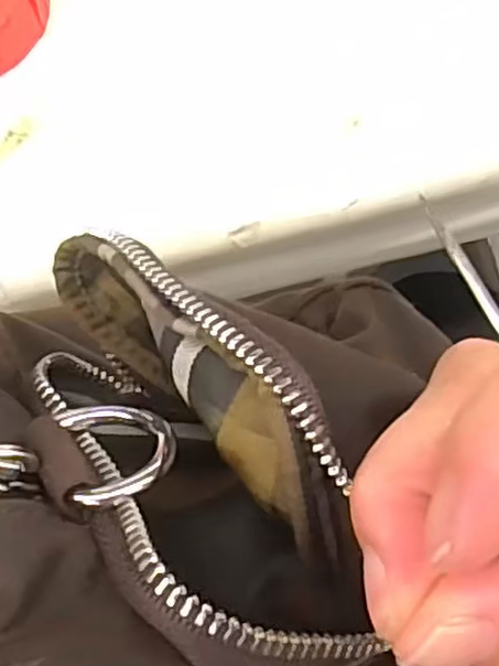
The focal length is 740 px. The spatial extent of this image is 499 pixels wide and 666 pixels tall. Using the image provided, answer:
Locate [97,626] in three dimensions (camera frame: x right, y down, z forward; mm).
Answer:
(-23, 44, 112)

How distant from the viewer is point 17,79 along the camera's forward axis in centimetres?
32.8

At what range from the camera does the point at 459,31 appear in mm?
326

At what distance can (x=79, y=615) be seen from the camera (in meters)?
0.114

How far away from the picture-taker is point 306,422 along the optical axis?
124 millimetres

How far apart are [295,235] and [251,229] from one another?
0.061ft

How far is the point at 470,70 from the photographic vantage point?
322mm

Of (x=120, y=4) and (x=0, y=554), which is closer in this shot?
(x=0, y=554)

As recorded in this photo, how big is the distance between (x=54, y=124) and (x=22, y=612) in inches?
9.79

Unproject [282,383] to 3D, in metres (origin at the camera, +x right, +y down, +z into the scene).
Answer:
(0.006, 0.009, 0.125)

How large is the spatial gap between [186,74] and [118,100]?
3.3 centimetres

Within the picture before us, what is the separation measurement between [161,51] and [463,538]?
0.289 m

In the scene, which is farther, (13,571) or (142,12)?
(142,12)

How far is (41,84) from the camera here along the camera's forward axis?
32.6cm

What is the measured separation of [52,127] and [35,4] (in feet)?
0.179

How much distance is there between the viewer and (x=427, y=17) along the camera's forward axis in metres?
0.330

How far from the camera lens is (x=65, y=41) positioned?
0.335m

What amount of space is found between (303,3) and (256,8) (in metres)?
0.022

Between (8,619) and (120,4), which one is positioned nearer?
(8,619)

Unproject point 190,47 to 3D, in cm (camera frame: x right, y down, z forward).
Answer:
(-2.6, -12.7, 33.7)

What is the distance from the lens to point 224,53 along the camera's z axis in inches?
13.30
